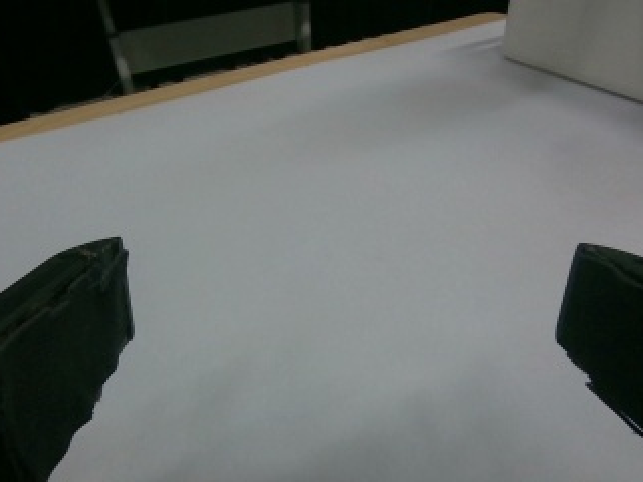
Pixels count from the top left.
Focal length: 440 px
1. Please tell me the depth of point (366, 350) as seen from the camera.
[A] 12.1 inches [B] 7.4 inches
[B]
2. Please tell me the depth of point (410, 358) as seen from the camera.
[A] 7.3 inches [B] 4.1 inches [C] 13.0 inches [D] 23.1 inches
[A]
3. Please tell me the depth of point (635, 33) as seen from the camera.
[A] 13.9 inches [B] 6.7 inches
[A]
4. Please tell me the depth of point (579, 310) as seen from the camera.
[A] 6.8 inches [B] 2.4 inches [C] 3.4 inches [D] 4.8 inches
[C]
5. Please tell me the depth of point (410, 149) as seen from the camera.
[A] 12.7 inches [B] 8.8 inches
[A]
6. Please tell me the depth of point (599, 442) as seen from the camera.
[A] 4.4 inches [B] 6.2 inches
[B]
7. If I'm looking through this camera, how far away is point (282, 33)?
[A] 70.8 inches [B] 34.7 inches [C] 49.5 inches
[A]
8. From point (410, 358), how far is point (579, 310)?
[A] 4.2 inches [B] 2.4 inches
[A]
